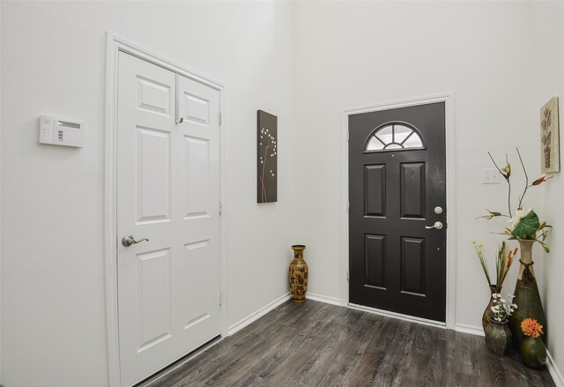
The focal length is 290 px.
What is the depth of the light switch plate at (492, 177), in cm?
244.5
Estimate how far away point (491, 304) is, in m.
2.318
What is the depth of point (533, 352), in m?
1.966
